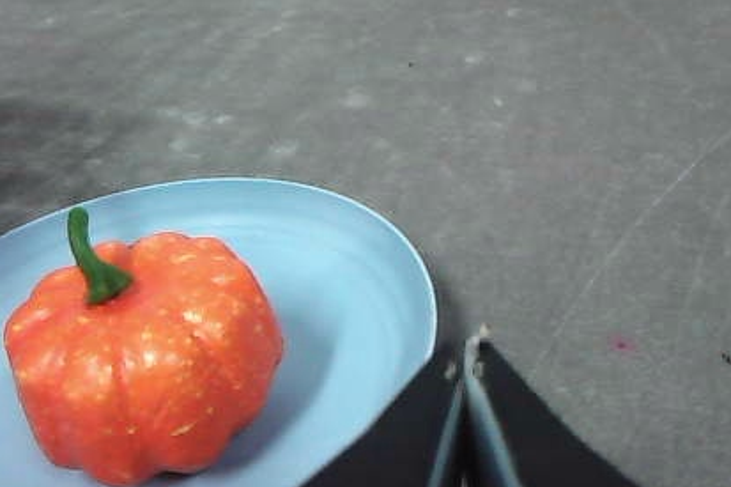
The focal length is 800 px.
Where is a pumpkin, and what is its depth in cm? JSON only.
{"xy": [144, 355], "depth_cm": 22.8}
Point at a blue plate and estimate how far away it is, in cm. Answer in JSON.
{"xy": [337, 262], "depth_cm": 33.4}
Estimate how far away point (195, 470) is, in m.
0.246
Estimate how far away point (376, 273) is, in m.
0.322
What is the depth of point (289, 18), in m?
0.586
